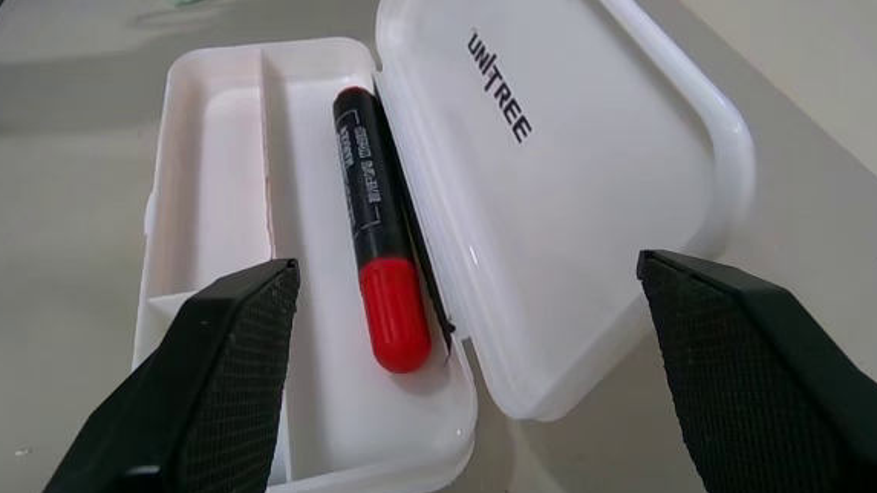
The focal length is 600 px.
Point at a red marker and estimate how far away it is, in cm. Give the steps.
Location: (374, 227)
Endpoints: (352, 234), (408, 225)
Span in pixels = √((408 - 352)² + (234 - 225)²) = 57 px
Real span ≈ 1.7 cm
Distance = focal length × real span / span in pixels = 600 × 1.7 / 57 = 17.9 cm
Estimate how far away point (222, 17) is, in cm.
30.1
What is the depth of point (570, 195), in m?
0.131
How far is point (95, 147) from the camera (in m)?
0.226
